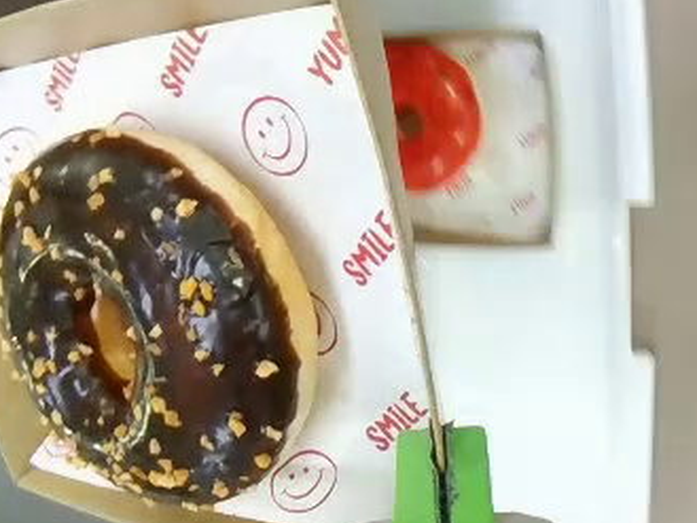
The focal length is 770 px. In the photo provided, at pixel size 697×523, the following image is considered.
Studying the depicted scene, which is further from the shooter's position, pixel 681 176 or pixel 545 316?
pixel 545 316

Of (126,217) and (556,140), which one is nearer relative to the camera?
(126,217)

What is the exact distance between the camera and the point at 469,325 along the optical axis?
1.731 ft

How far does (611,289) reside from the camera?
1.528ft

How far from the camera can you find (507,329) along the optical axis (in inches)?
20.31

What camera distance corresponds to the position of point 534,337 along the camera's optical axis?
1.667 ft

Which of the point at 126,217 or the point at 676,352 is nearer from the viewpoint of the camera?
the point at 126,217

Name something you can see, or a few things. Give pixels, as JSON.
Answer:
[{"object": "chocolate donut", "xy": [151, 314]}]

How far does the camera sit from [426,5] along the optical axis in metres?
0.46

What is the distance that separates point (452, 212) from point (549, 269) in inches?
2.92

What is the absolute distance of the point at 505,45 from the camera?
1.452 ft

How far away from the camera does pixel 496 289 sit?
51.0 centimetres

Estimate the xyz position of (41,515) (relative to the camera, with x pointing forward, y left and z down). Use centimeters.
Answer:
(273.9, 121.6, 98.8)

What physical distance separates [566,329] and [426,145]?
155mm

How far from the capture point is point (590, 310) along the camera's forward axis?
18.97 inches

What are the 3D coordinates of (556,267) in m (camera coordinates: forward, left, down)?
(0.484, -0.134, 0.004)

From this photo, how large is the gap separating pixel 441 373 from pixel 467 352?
1.14 inches

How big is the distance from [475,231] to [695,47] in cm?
18.4
